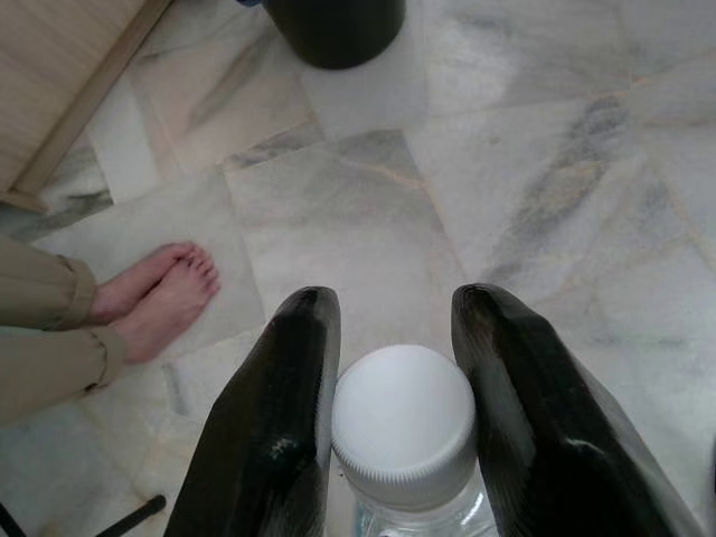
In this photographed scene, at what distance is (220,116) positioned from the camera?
0.88 m

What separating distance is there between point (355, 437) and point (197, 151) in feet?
2.91

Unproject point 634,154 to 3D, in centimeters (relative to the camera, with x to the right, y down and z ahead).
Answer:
(43.7, -17.9, 70.3)

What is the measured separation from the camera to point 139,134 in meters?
0.91

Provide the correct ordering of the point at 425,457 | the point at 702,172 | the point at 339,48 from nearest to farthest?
the point at 425,457 < the point at 702,172 < the point at 339,48

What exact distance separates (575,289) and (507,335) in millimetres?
678

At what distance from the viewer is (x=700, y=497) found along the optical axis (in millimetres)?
594

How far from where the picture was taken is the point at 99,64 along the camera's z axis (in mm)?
851

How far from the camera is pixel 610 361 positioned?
2.124 ft

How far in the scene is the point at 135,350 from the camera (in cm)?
73.5

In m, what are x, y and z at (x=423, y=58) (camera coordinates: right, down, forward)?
(0.121, -0.384, 0.822)

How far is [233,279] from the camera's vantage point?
799 mm

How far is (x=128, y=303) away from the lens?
760mm

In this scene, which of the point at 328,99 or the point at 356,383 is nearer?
the point at 356,383

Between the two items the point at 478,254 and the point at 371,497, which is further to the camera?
the point at 478,254

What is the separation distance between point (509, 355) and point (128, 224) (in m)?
0.94

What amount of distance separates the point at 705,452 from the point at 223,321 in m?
0.74
